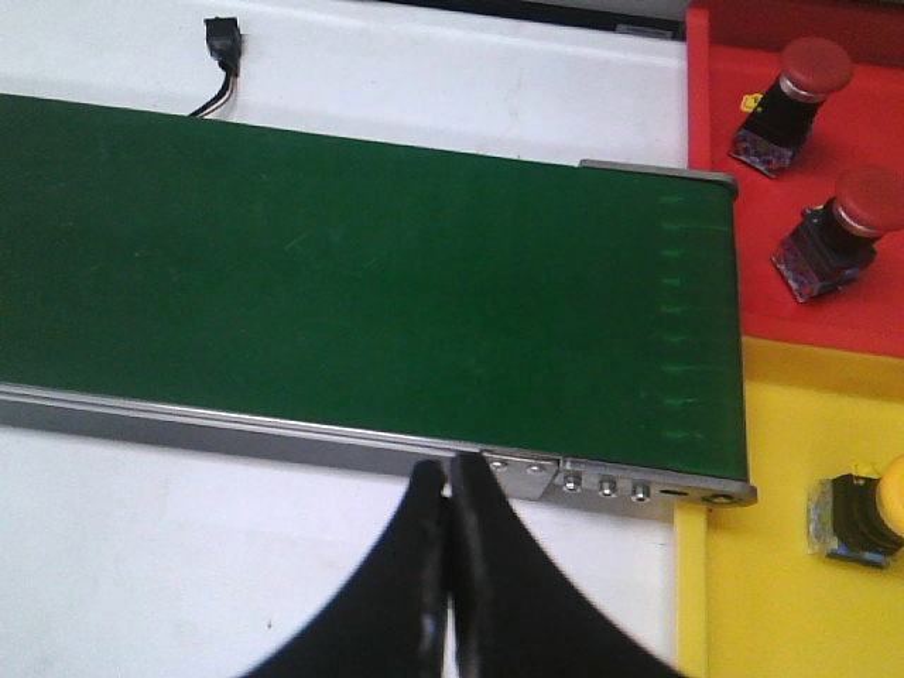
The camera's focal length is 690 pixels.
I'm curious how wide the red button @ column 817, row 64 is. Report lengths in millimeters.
About 37mm, judging by the image.
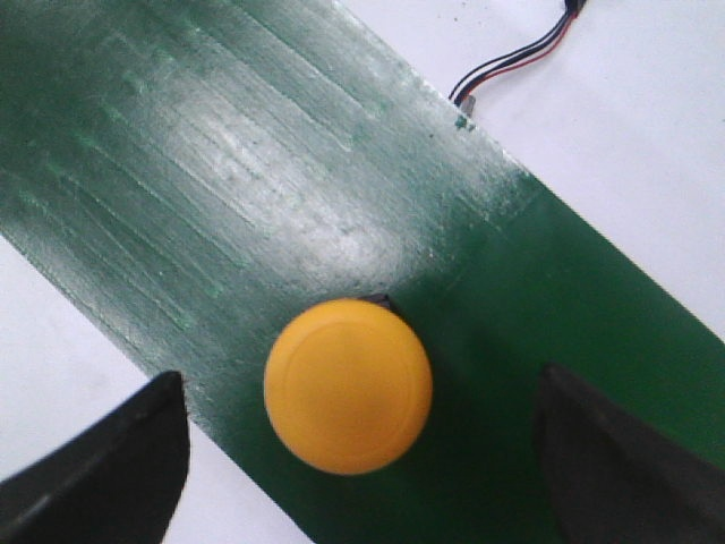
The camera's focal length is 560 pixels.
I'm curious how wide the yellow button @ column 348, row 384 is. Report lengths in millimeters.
About 37mm, judging by the image.
